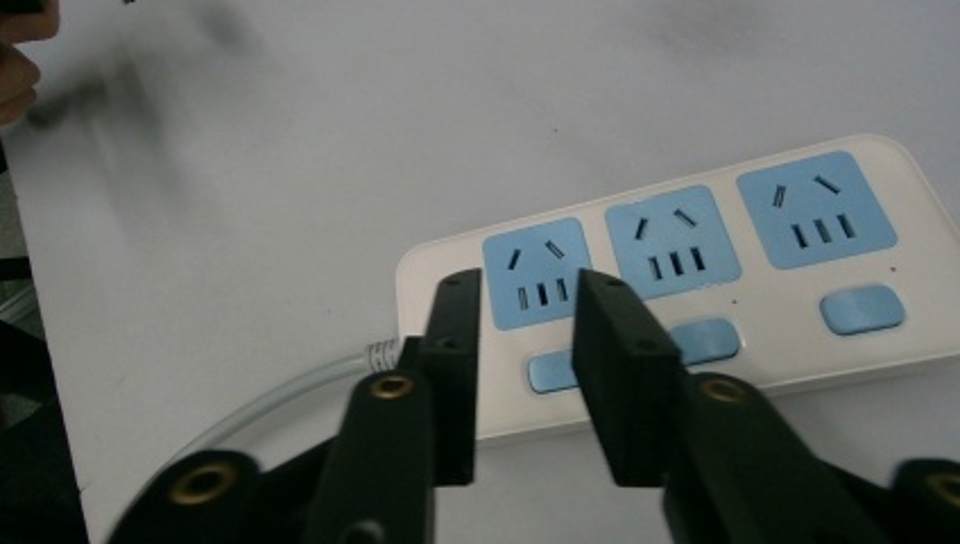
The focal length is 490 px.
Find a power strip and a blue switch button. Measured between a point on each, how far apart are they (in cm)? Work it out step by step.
Power strip: at (784, 255), depth ~ 14.3 cm
Blue switch button: at (861, 311), depth ~ 13.2 cm
Gap across the image ~ 2.1 cm
Depth gap = 14.3 - 13.2 = 1.1 cm
Straight-line distance = sqrt(gap across the image**2 + depth gap**2) = sqrt(2.1**2 + 1.1**2) = 2.4 cm
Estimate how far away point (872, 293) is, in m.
0.132
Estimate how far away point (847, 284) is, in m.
0.136
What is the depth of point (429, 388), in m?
0.070
